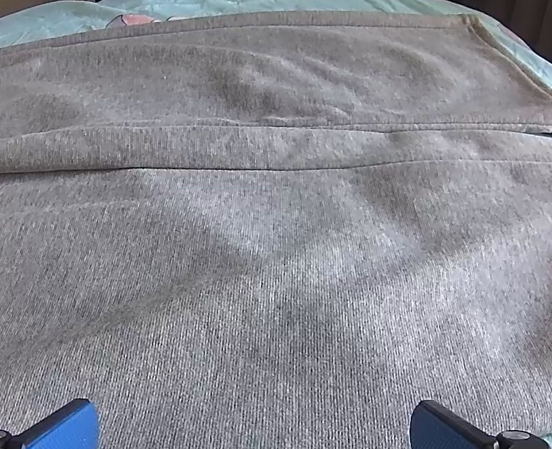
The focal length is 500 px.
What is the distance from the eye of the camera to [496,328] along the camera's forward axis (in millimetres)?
228

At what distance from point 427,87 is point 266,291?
282mm

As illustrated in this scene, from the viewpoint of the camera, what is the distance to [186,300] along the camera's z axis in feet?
0.775

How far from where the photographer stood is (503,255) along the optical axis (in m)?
0.268

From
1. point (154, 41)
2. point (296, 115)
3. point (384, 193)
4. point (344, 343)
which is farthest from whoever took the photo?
point (154, 41)

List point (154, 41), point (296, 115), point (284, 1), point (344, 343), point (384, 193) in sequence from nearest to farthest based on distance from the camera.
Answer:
point (344, 343), point (384, 193), point (296, 115), point (154, 41), point (284, 1)

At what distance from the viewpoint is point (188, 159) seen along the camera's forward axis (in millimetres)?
316

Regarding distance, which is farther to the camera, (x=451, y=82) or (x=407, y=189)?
(x=451, y=82)

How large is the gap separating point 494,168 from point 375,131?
91 millimetres

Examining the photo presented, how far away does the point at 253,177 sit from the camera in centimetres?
31.5

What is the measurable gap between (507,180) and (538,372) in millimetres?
161

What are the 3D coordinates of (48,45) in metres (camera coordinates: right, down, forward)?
(-0.241, -0.200, 0.483)

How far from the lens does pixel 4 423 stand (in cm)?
18.0

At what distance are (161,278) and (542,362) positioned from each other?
19.2 centimetres

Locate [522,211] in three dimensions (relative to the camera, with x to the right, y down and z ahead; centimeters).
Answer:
(15.9, -1.2, 30.0)

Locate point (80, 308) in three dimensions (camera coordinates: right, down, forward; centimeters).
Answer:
(-9.6, 4.0, 23.3)

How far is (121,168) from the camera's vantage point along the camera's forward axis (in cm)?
31.3

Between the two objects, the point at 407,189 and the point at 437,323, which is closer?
the point at 437,323

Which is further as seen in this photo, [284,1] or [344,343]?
[284,1]

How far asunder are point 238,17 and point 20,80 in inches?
9.70

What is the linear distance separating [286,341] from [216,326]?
0.107 feet

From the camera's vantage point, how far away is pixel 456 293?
0.246m

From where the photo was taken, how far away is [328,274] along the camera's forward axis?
0.827ft
